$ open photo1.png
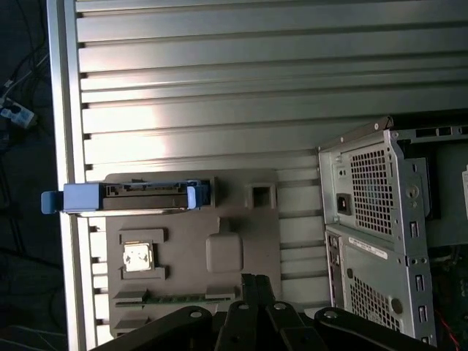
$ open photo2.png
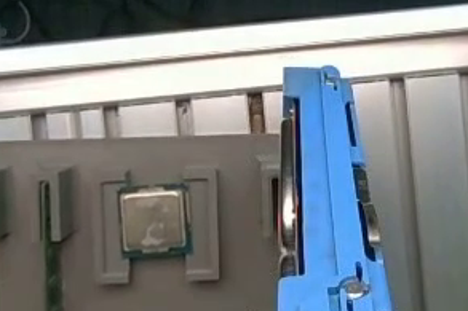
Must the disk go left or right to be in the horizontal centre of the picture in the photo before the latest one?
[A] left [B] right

B

